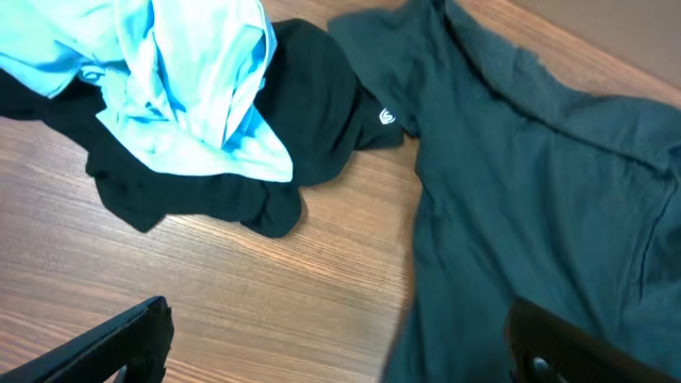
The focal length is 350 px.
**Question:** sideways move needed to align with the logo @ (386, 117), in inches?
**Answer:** 1.9 inches right

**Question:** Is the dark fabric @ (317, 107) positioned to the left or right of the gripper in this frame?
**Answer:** Left

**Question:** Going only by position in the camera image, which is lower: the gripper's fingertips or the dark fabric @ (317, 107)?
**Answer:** The gripper's fingertips

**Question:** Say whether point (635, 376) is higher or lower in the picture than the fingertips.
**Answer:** Lower

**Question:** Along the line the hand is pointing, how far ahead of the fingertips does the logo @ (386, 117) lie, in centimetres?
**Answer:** Approximately 29.3 centimetres

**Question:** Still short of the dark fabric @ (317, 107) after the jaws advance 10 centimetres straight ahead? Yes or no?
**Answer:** Yes

